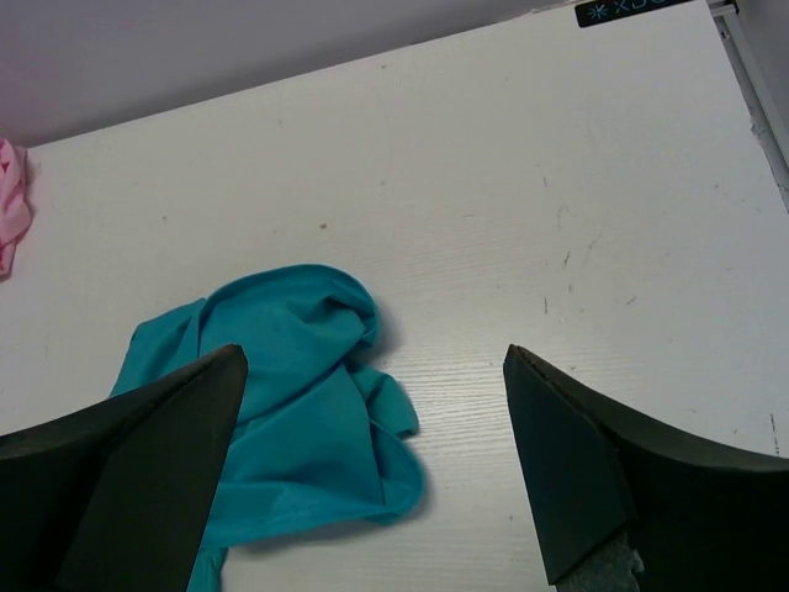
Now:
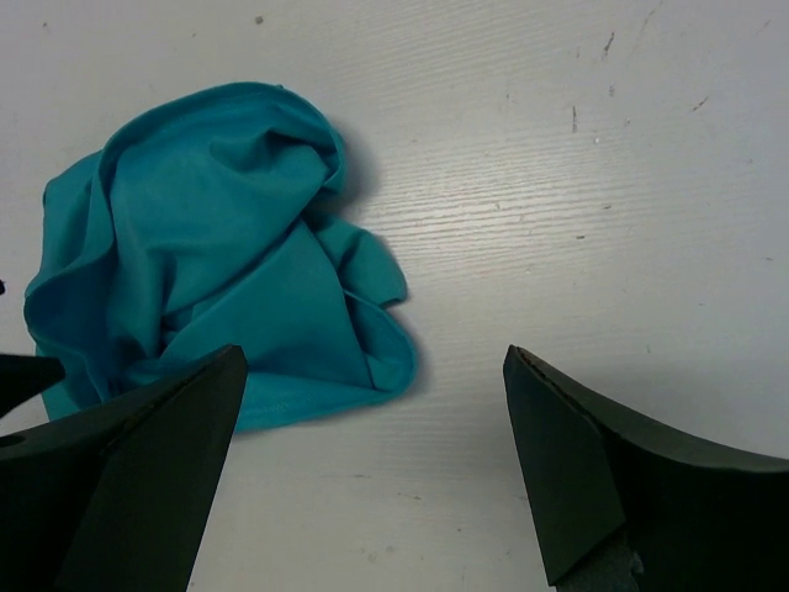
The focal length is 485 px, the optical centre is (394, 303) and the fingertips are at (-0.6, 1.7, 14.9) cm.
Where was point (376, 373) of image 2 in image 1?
[388, 496]
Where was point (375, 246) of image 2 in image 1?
[395, 387]
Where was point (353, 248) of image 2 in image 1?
[378, 388]
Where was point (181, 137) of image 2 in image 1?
[265, 296]
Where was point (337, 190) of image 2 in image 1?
[371, 343]
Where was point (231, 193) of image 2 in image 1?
[295, 336]
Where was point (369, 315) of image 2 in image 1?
[387, 442]
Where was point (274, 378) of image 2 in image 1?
[305, 486]
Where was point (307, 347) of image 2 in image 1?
[335, 464]
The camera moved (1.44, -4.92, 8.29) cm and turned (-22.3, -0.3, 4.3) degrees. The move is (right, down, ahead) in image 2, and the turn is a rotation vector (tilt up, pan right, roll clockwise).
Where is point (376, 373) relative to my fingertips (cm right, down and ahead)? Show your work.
Match in image 1: (388, 496)
Lens distortion: small
With the camera's turn undone = (388, 496) rotated by (22.3, 0.3, -4.3) degrees = (398, 298)
Parallax in y = 298 − 373 = -75 px
Pixels from centre = 298 − 303 = -5 px
Depth = (focal length × move down − pixels from centre × move ahead) ÷ parallax = (485 × (-4.92) − (-5) × 8.29) ÷ (-75) = (-2386.2 − (-41.45)) ÷ (-75) = -2344.75 ÷ (-75) = 31.3 cm
Right of the camera = (x − centre x) × depth ÷ focal length = (376 − 394) × 31.3 ÷ 485 = -1.2 cm
Down from the camera = (y − centre y) × depth ÷ focal length = (373 − 303) × 31.3 ÷ 485 = 4.5 cm
From the fingertips = (right, down, depth) − fingertips = (-1.2, 4.5, 31.3) − (-0.6, 1.7, 14.9) = (-0.6, 2.8, 16.4) cm
Would closing now pinch that exact spot? no
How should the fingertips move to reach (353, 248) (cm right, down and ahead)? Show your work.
Match in image 1: (378, 388)
Lens distortion: small
With the camera's turn undone = (378, 388) rotated by (22.3, 0.3, -4.3) degrees = (380, 198)
Parallax in y = 198 − 248 = -50 px
Pixels from centre = 198 − 303 = -105 px
Depth = (focal length × move down − pixels from centre × move ahead) ÷ parallax = (485 × (-4.92) − (-105) × 8.29) ÷ (-50) = (-2386.2 − (-870.45)) ÷ (-50) = -1515.75 ÷ (-50) = 30.3 cm
Right of the camera = (x − centre x) × depth ÷ focal length = (353 − 394) × 30.3 ÷ 485 = -2.6 cm
Down from the camera = (y − centre y) × depth ÷ focal length = (248 − 303) × 30.3 ÷ 485 = -3.4 cm
From the fingertips = (right, down, depth) − fingertips = (-2.6, -3.4, 30.3) − (-0.6, 1.7, 14.9) = (-2.0, -5.1, 15.4) cm
Would closing now pinch that exact spot? no
